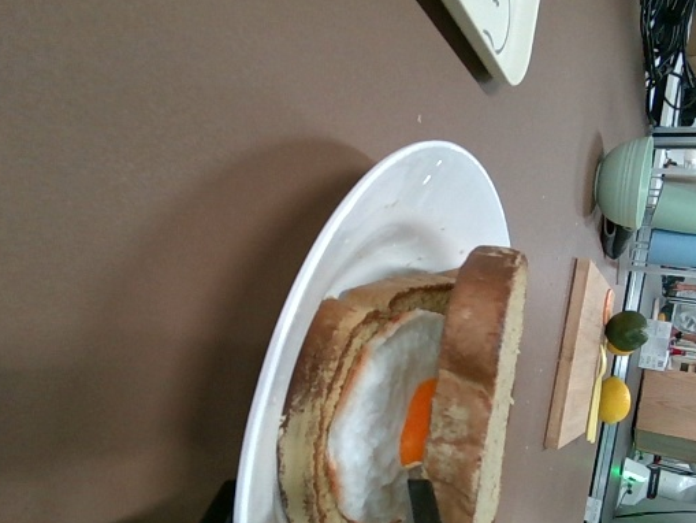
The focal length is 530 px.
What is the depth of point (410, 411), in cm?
17.6
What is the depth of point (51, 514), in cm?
12.2
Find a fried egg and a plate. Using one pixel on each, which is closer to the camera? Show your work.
Fried egg: pixel (394, 368), depth ≈ 16.9 cm
Plate: pixel (425, 206), depth ≈ 20.9 cm
Depths: 16.9 < 20.9
Answer: fried egg
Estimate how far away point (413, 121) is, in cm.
24.3
